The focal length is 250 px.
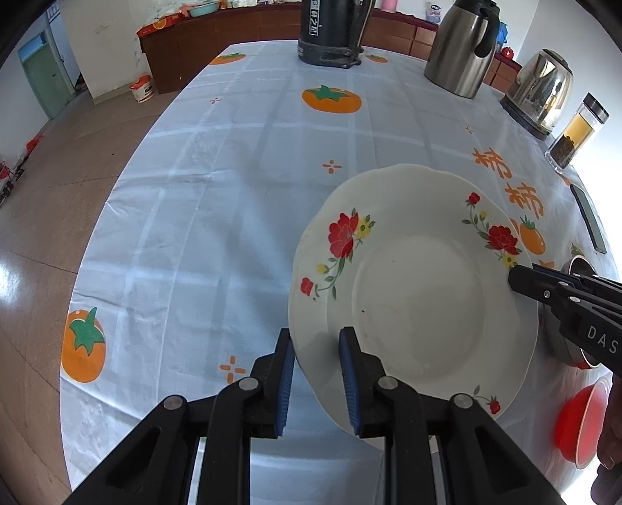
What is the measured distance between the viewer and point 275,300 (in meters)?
0.194

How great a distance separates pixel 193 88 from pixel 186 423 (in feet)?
1.669

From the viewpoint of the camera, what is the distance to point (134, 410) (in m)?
0.144

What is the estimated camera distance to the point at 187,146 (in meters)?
0.278

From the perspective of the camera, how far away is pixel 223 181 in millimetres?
249

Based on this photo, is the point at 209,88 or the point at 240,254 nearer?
the point at 240,254

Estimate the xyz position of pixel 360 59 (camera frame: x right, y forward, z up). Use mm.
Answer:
(107, 433, 437)

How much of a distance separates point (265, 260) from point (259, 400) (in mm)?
146

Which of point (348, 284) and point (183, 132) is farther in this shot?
point (183, 132)

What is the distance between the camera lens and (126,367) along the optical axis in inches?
6.34

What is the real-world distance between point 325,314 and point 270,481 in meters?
0.143

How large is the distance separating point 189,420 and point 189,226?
19.7cm

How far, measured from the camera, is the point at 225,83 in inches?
14.22

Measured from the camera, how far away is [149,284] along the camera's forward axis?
19.6cm

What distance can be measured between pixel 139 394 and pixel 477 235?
0.302 m

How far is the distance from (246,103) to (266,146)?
0.402 ft

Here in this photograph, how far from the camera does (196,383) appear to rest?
0.161 m

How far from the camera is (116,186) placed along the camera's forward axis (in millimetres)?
253

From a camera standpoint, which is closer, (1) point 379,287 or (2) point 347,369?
(2) point 347,369

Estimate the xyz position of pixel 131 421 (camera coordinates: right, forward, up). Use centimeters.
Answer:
(-15.8, 13.8, -14.3)

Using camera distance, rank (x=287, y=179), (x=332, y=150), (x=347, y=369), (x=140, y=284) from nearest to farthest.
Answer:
(x=347, y=369) → (x=140, y=284) → (x=287, y=179) → (x=332, y=150)

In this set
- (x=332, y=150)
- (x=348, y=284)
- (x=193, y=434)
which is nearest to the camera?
(x=193, y=434)

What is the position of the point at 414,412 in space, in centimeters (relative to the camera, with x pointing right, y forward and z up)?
(3.0, 5.8, -4.6)
